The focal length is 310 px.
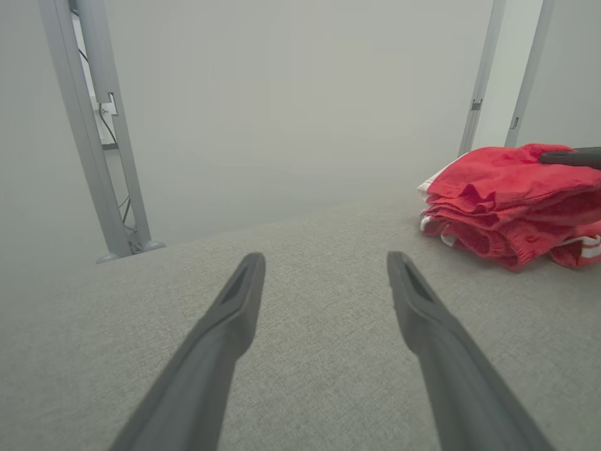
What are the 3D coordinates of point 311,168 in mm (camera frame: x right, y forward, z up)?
(26, 731, 132)

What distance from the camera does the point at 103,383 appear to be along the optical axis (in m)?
0.174

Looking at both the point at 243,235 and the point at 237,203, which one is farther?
the point at 237,203

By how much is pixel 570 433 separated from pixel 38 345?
0.319 m

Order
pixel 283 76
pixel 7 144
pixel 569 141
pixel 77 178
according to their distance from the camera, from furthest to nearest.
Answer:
pixel 569 141 > pixel 283 76 > pixel 77 178 > pixel 7 144

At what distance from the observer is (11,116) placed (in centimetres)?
43.6

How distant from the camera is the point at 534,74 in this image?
825 mm

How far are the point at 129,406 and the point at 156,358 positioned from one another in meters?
0.031

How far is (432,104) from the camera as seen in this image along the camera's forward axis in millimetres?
863

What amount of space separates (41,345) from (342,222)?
293 millimetres

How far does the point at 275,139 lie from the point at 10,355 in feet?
1.790

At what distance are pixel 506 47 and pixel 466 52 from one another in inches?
5.94

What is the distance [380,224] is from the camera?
1.221 ft

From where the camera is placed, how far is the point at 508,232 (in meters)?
0.263

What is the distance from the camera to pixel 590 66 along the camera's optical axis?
2.319 ft

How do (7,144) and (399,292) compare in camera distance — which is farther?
(7,144)

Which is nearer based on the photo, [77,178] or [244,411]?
[244,411]

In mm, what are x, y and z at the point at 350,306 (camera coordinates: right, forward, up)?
(38, 229, -62)

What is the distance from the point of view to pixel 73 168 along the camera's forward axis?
0.496m

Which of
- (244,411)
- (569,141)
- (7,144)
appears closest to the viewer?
(244,411)

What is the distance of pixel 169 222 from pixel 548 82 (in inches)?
40.81

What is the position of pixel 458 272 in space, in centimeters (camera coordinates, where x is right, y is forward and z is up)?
(14.5, 27.0, -4.4)

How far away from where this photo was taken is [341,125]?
72.9 cm
